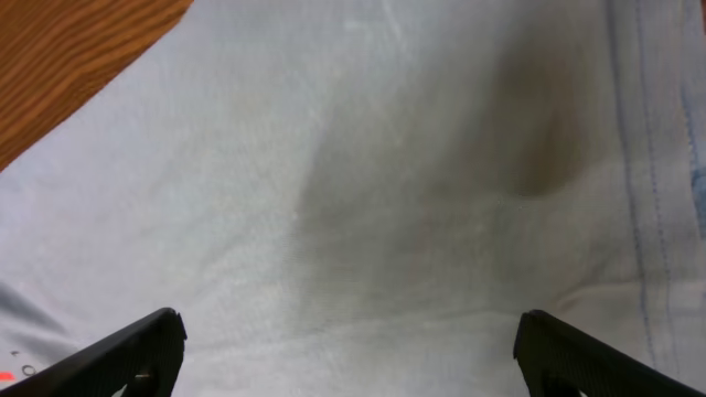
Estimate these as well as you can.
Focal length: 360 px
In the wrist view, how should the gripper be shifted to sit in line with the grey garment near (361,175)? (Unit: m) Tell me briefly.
0.004 m right and 0.019 m up, roughly.

